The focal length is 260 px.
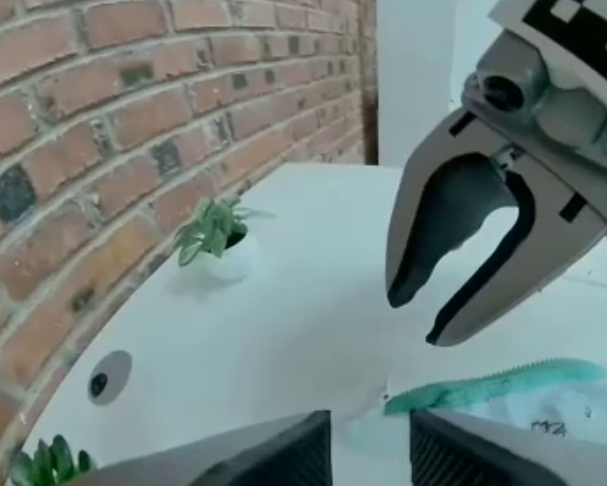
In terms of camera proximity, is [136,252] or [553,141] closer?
[553,141]

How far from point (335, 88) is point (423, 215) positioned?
0.74 meters

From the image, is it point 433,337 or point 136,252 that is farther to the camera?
point 136,252

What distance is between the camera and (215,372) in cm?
20.8

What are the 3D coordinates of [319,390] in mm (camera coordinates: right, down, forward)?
(8, 106, 175)

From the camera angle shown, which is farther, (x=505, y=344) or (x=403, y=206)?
(x=505, y=344)

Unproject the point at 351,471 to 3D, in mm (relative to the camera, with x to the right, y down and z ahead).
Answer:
(22, 137, 124)

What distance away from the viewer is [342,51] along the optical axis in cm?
72.6

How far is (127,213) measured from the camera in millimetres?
314

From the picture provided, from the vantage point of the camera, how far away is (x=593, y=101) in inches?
2.40

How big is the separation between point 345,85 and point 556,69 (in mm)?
838

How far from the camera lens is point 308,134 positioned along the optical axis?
65.7 centimetres

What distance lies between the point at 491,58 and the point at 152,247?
38.9 centimetres

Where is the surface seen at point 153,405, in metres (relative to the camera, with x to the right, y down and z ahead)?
(-0.132, 0.128, 0.193)

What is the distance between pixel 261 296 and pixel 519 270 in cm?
22.9

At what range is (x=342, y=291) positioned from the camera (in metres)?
0.25

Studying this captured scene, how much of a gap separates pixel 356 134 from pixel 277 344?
890 millimetres

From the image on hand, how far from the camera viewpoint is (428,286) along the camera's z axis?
23.0 cm

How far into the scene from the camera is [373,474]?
0.389 feet

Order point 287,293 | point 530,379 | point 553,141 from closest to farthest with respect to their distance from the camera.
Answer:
point 553,141, point 530,379, point 287,293

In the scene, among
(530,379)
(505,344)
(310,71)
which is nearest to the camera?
(530,379)

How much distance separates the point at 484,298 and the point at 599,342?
176mm

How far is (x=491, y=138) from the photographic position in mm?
102
